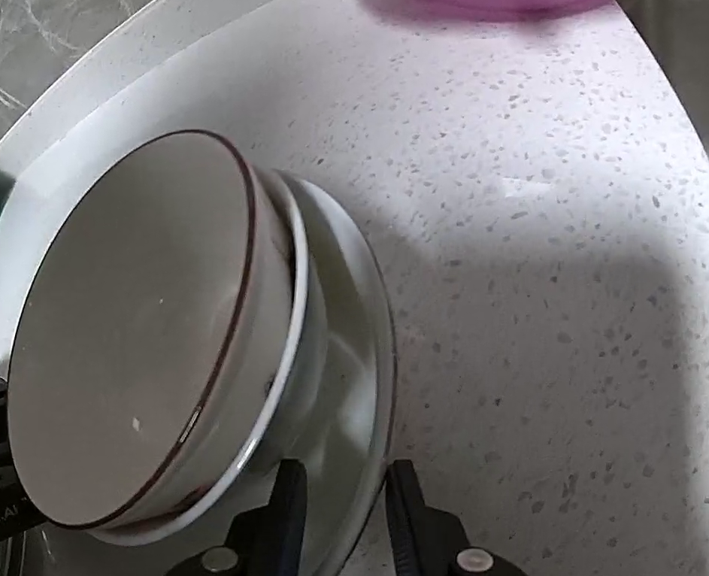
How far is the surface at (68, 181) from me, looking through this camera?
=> 38.5 cm
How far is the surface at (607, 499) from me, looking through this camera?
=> 10.7 cm
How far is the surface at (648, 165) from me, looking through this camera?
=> 14.4 cm
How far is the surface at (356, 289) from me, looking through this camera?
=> 12.3 cm
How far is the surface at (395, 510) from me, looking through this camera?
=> 9.6 cm
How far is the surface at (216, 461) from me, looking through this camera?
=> 9.9 cm
